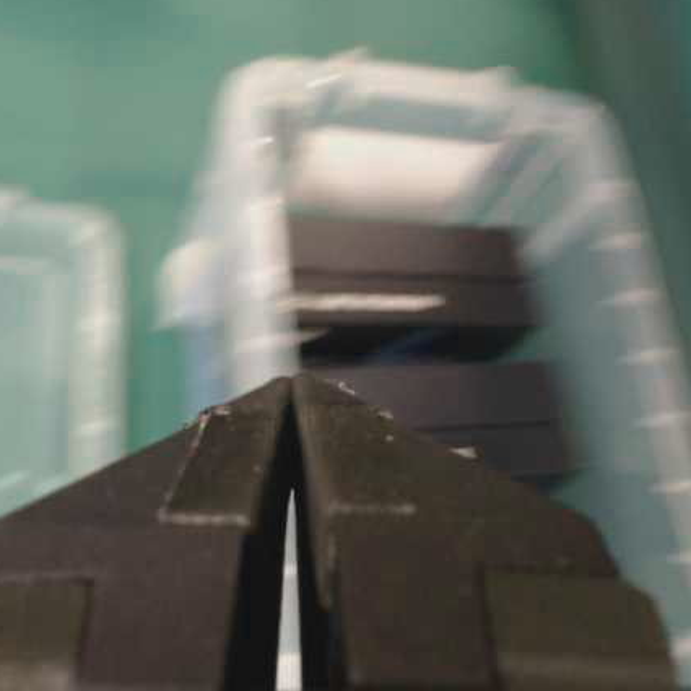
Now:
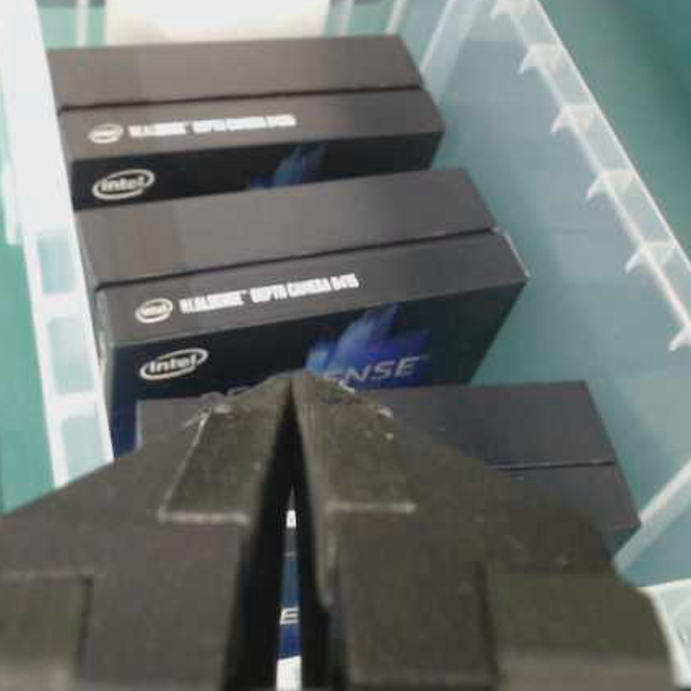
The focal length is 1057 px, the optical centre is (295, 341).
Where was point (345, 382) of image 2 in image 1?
hidden
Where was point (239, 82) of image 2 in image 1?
[392, 261]
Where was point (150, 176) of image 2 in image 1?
[316, 333]
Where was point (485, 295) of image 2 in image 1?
[553, 471]
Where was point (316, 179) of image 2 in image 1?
[435, 344]
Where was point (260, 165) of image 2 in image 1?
[398, 333]
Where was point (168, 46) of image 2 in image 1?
[340, 220]
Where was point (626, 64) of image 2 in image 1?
[678, 224]
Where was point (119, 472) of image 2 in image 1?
on the gripper
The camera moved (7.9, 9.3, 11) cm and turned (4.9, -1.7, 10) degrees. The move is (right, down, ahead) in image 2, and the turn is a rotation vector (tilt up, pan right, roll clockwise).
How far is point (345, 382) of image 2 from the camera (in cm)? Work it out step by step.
Match in image 1: hidden, so can't triangulate
Depth: about 38.2 cm
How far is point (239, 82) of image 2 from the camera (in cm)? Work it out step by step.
Match in image 1: (392, 261)
Lens distortion: small
Corrected for the turn = (392, 261) rotated by (-4.9, 1.7, -10) degrees = (416, 333)
Parallax in y = 333 - 82 = 251 px
Pixels from centre = 333 - 341 = -8 px
Depth = (focal length * move down - pixels from centre * move ahead) / parallax = (1057 * 9.3 - (-8) * 11) / 251 = (9830.1 - (-88)) / 251 = 9918.1 / 251 = 39.5 cm
